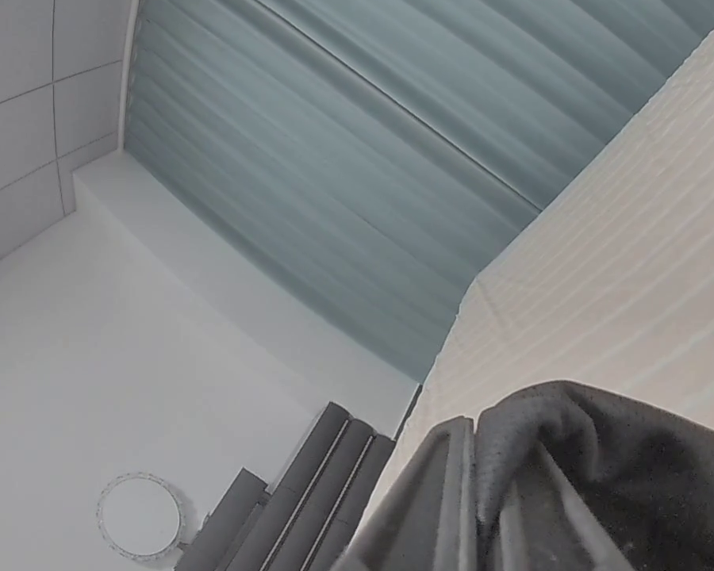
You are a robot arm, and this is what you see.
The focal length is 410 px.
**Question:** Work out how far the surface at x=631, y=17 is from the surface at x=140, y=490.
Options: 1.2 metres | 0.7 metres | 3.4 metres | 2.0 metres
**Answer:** 3.4 metres

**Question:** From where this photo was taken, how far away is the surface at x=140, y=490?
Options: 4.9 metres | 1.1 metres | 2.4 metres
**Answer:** 2.4 metres

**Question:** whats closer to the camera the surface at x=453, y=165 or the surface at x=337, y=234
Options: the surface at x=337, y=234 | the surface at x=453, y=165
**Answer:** the surface at x=453, y=165

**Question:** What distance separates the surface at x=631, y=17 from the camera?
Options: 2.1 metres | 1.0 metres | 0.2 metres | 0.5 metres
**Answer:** 1.0 metres

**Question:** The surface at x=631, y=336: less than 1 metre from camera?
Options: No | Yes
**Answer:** Yes

